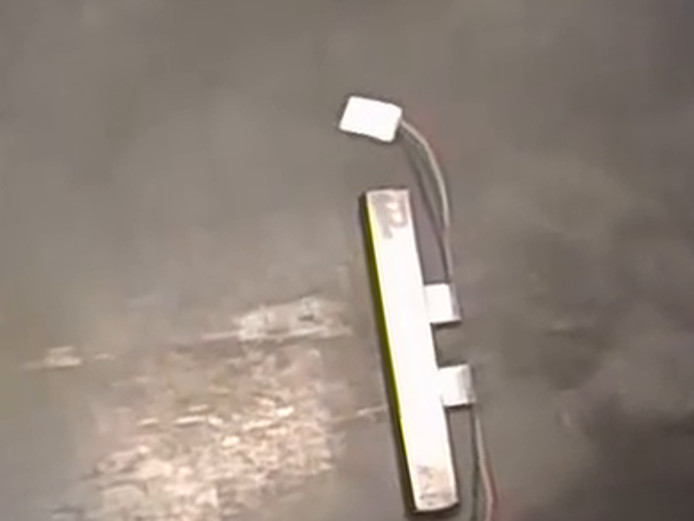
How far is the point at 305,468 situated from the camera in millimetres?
418

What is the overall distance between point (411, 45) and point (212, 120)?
6.9 cm

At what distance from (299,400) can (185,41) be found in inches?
4.83

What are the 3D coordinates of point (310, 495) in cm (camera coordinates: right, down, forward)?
(-1.1, 7.0, 41.6)

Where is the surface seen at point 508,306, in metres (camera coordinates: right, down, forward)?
(0.050, 0.014, 0.428)

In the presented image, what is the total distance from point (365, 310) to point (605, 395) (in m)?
0.077

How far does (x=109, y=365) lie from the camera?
426 mm

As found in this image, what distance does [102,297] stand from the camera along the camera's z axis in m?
0.431

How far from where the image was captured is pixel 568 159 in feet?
1.449

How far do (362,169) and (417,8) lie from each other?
59mm

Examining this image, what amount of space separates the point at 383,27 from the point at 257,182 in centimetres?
6.7

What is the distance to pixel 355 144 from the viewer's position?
0.441 metres

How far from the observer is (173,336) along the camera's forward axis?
429 mm

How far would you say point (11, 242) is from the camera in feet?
1.419

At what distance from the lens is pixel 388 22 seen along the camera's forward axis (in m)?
0.451

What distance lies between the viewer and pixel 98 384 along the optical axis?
1.391ft

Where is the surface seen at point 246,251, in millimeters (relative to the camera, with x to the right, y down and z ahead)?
(-32, -3, 434)

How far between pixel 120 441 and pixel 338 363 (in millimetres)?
71
